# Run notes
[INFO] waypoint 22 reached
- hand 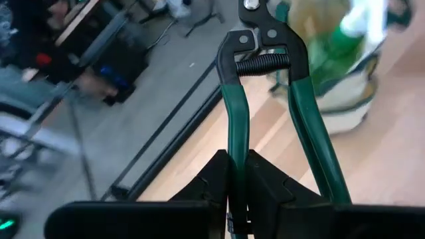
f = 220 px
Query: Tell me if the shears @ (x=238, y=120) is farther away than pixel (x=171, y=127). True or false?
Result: False
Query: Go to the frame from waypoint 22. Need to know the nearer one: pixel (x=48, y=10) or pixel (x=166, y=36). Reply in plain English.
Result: Going with pixel (x=48, y=10).
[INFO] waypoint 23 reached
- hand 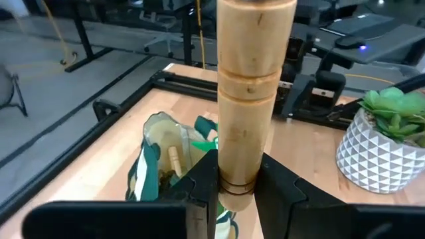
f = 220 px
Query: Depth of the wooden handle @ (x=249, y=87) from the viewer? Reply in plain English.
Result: Looks like 0.06 metres.
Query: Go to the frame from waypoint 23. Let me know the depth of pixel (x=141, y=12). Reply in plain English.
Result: About 2.72 metres from the camera.
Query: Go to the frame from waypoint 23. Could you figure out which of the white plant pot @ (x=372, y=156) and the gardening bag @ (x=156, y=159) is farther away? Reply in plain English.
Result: Farther: the white plant pot
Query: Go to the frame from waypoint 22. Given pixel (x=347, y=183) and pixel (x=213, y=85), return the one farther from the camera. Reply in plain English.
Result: Farther: pixel (x=213, y=85)
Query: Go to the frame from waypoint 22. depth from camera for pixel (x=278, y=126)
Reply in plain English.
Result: It's roughly 0.37 metres from the lens.
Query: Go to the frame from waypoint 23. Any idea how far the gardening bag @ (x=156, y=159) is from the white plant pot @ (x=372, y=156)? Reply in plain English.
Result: Around 0.36 metres.
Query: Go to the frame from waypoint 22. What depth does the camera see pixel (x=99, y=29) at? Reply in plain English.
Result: I'd say 2.35 metres.
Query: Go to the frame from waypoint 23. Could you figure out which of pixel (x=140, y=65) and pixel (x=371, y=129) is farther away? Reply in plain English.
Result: That would be pixel (x=140, y=65).
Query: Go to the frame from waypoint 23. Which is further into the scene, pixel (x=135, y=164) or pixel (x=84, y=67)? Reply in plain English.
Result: Pixel (x=84, y=67) is farther.
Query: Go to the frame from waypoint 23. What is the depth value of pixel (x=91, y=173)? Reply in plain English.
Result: Close to 0.42 metres.
